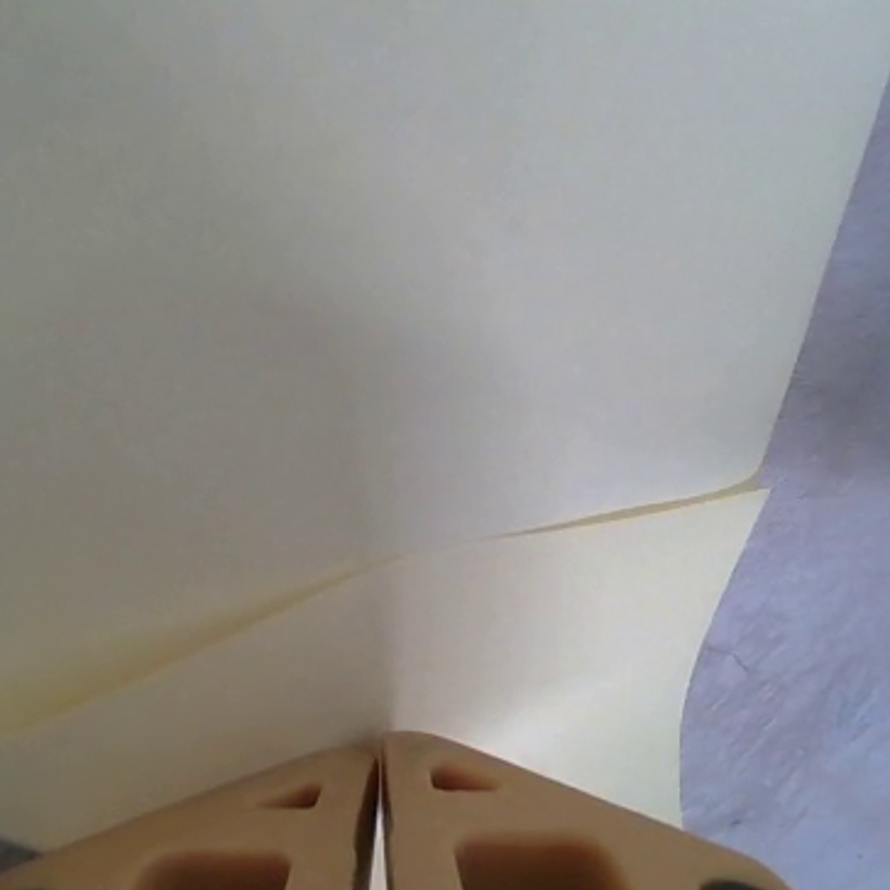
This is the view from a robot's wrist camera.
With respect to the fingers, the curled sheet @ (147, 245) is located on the left.
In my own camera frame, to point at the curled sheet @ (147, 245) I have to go up.
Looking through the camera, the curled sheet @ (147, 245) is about 2 inches away.
